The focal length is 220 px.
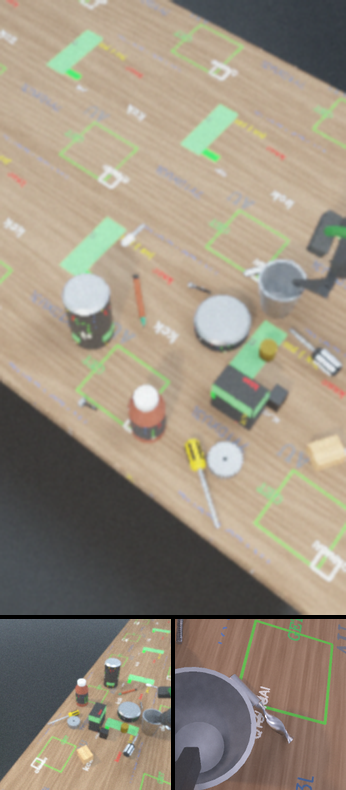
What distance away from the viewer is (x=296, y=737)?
0.21 metres

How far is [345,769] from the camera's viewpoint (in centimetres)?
21.3

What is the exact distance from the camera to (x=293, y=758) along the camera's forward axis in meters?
0.21

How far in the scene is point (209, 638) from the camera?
232 mm

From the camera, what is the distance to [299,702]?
8.98 inches

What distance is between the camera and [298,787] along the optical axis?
197 mm

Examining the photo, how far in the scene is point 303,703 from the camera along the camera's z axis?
9.01 inches

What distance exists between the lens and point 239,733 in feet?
0.49

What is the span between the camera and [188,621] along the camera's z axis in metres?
0.23
